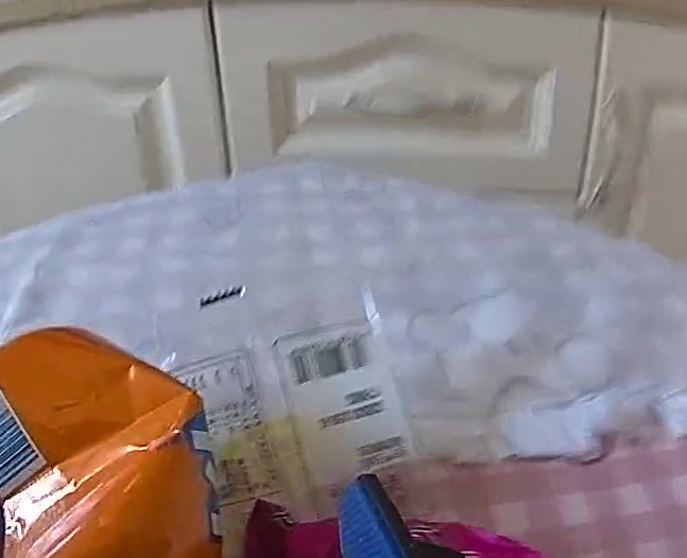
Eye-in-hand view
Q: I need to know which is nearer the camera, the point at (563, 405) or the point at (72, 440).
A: the point at (72, 440)
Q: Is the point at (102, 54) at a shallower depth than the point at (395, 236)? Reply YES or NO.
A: NO
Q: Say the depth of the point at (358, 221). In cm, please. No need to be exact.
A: 34 centimetres
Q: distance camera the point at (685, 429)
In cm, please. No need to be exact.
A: 23 centimetres
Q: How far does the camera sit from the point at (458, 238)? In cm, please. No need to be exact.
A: 33 centimetres
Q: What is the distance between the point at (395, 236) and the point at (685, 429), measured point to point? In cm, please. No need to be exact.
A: 17 centimetres
